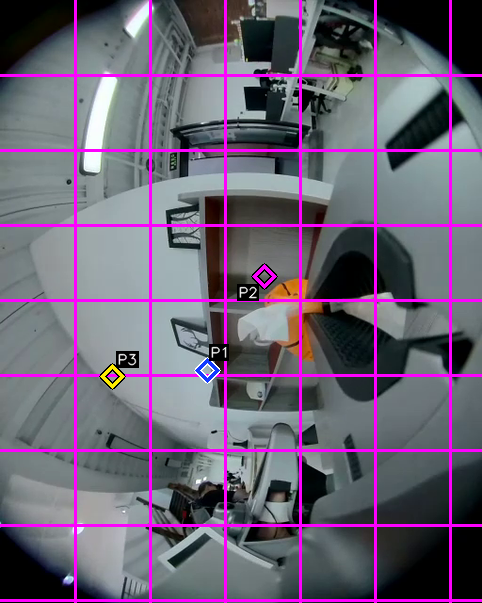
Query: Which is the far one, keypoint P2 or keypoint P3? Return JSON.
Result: {"value": "keypoint P3"}
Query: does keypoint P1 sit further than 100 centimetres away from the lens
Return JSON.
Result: {"value": false}
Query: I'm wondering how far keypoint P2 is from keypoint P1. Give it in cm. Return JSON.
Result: {"value_cm": 57.0}
